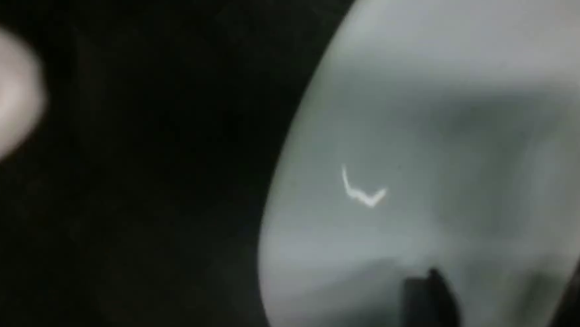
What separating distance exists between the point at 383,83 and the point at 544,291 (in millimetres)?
64

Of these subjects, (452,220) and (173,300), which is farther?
(173,300)

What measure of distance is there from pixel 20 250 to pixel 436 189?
0.106 meters

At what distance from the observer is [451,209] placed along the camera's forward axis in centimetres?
12.9

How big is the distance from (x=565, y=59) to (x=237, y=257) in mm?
87

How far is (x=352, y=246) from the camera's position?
0.122m

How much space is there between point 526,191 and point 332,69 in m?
0.054

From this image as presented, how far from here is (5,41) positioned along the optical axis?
145 millimetres

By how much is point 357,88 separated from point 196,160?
0.049 m

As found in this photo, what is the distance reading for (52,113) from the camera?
14.9 centimetres

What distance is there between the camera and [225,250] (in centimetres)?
14.9

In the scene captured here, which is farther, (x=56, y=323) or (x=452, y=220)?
(x=56, y=323)

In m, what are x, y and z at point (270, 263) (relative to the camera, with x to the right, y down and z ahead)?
(-0.004, 0.020, 0.118)

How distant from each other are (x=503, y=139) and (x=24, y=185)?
0.377 feet

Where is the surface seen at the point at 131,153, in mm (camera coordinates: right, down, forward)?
(-38, -2, 147)

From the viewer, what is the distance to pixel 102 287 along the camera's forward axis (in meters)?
0.158

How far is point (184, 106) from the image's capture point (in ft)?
0.465

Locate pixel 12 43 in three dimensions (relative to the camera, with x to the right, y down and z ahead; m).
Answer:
(-0.064, -0.028, 0.146)

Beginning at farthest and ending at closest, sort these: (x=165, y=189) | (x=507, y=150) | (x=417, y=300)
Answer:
(x=165, y=189) > (x=507, y=150) > (x=417, y=300)

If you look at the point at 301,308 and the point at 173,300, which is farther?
the point at 173,300

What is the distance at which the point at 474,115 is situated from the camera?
4.81 inches

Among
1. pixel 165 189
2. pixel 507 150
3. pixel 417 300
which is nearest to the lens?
pixel 417 300

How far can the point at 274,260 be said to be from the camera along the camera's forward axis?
0.118m
